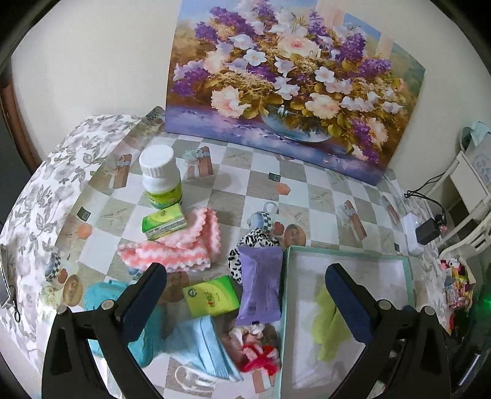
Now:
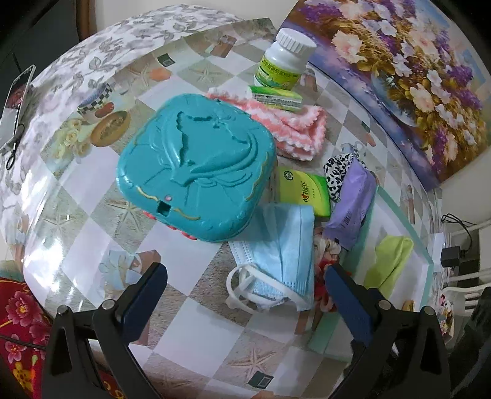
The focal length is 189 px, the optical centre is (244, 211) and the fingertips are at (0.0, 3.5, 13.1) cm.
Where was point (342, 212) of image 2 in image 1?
[246, 304]
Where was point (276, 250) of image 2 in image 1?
[195, 354]
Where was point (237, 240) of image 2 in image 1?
[171, 352]
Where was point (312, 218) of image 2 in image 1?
[210, 327]
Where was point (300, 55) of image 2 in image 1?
[163, 175]
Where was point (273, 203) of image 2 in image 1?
[186, 321]
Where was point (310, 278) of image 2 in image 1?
[229, 364]
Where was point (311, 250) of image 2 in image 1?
[219, 349]
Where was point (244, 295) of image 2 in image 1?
[192, 383]
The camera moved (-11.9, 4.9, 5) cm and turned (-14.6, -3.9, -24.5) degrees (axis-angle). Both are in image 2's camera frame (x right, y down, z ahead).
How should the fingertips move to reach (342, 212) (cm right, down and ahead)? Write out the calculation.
In image 1: (246, 304)
Lens distortion: too large to triangulate
Estimated depth ≈ 17.3 cm
Right of the camera ≈ 10.0 cm
Down from the camera ≈ 0.2 cm
From the fingertips = (right, down, depth) - fingertips = (10.0, 0.2, 17.3) - (0.0, 3.5, 13.1) = (10.0, -3.3, 4.2) cm
Would closing now pinch that exact spot? no
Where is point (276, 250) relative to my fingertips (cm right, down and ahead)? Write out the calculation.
In image 1: (195, 354)
Lens distortion: too large to triangulate
Estimated depth ≈ 14.4 cm
Right of the camera = (x - centre x) · depth / focal length = (276 - 244) · 14.4 / 189 = 2.4 cm
Down from the camera = (y - centre y) · depth / focal length = (250 - 211) · 14.4 / 189 = 3.0 cm
From the fingertips = (right, down, depth) - fingertips = (2.4, 3.0, 14.4) - (0.0, 3.5, 13.1) = (2.4, -0.5, 1.3) cm
Would closing now pinch that exact spot? maybe
